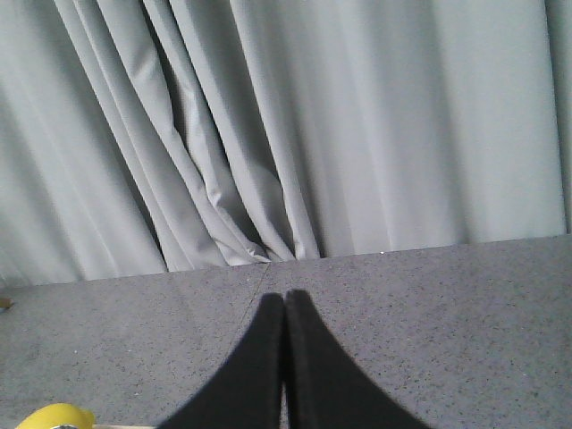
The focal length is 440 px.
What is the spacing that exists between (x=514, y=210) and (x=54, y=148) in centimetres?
70.7

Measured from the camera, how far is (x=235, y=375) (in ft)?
0.247

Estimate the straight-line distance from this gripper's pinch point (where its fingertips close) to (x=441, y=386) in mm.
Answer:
368

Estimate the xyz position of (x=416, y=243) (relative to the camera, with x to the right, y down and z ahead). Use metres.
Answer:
(0.189, 0.057, 0.653)

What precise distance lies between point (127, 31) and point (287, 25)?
0.214 meters

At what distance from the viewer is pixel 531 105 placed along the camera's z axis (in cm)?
53.2

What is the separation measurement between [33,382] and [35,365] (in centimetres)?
4.3

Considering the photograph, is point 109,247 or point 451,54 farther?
point 109,247

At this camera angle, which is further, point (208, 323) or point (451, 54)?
point (208, 323)

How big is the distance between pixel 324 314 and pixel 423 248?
19.0 centimetres

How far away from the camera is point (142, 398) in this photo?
518 millimetres

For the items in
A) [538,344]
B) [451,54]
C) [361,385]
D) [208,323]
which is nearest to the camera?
[361,385]

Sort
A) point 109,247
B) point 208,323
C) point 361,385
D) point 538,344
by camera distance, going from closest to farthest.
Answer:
point 361,385 < point 538,344 < point 208,323 < point 109,247

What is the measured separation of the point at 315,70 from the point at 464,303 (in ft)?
1.173

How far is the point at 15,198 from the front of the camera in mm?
797

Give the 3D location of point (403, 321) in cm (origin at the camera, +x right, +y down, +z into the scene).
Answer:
(13.5, 13.7, 51.9)

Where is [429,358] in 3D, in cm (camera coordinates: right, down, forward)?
(14.5, 16.0, 45.8)

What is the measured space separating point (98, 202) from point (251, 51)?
15.19 inches

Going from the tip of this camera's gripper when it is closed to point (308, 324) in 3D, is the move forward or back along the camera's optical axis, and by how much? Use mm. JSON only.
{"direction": "back", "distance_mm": 24}

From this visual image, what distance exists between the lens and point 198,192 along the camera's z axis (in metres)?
0.676

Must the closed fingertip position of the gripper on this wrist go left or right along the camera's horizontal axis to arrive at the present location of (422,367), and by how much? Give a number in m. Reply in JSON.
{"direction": "right", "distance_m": 0.135}

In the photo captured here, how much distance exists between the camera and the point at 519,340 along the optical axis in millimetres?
449

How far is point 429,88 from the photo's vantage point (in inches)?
22.07

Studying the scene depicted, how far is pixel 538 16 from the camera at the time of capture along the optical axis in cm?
48.8

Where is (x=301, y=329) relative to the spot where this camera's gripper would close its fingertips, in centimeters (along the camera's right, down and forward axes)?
(0.2, -0.6, -2.7)

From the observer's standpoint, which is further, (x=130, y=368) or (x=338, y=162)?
(x=338, y=162)

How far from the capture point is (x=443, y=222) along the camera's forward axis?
0.630 meters
